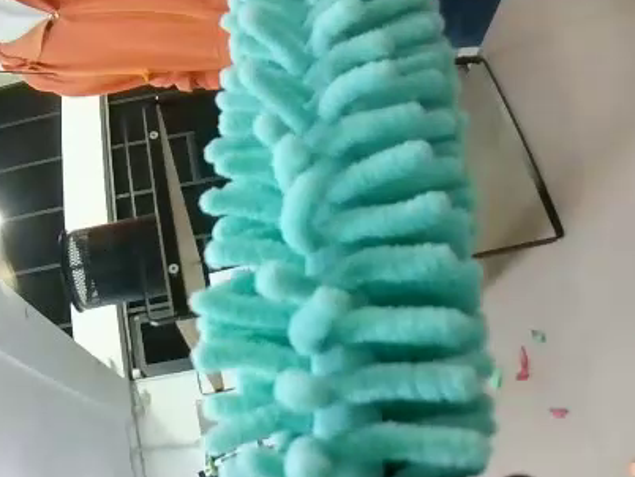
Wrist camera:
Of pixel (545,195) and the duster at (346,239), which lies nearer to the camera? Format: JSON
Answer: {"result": "duster at (346,239)"}
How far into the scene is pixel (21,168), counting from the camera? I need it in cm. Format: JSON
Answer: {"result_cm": 439.7}
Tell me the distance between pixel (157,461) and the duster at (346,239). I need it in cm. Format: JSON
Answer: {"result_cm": 514.7}
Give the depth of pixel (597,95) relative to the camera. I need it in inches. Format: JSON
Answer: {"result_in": 15.7}
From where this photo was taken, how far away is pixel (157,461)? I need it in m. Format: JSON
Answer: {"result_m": 4.658}
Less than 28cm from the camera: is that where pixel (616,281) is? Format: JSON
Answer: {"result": false}
